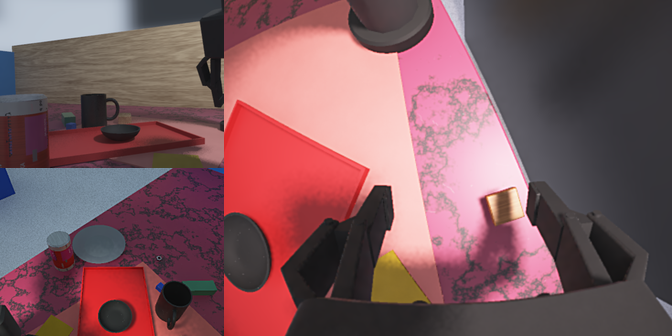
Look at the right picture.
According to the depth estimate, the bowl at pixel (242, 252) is 0.25 meters from the camera.
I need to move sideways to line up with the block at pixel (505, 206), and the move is 0.04 meters to the right.
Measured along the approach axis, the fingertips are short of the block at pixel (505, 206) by 0.05 meters.
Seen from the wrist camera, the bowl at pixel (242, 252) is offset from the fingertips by 0.24 meters to the left.
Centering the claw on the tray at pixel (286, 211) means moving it 0.17 meters to the left and 0.06 meters down.
